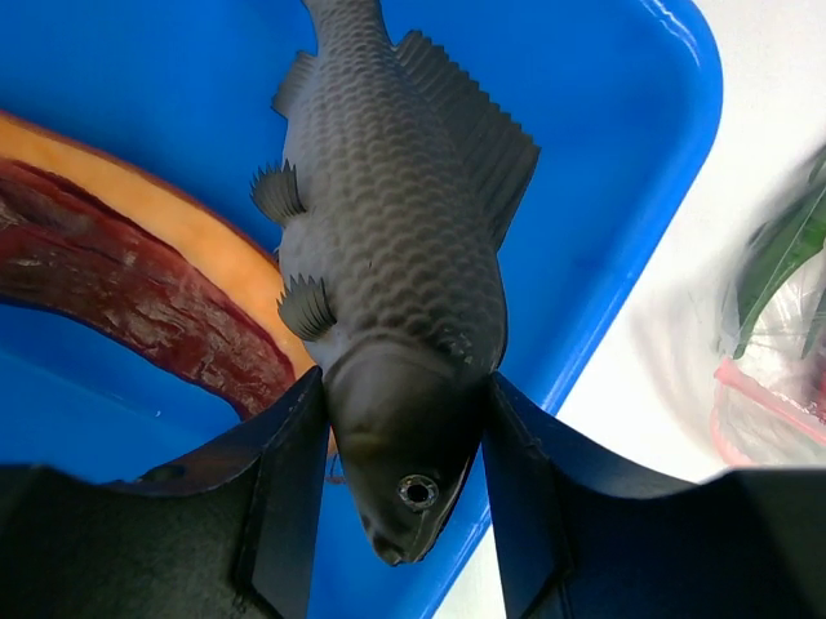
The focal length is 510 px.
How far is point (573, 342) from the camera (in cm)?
19.3
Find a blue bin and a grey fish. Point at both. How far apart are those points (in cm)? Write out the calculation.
Blue bin: at (620, 194), depth ≈ 20.5 cm
Grey fish: at (389, 232), depth ≈ 11.9 cm
Gap across the image ≈ 9.5 cm
Depth gap = 20.5 - 11.9 = 8.6 cm
Distance = sqrt(gap across the image^2 + depth gap^2) = sqrt(9.5^2 + 8.6^2) = 12.8 cm
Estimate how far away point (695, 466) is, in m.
0.389
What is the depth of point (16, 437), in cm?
23.6
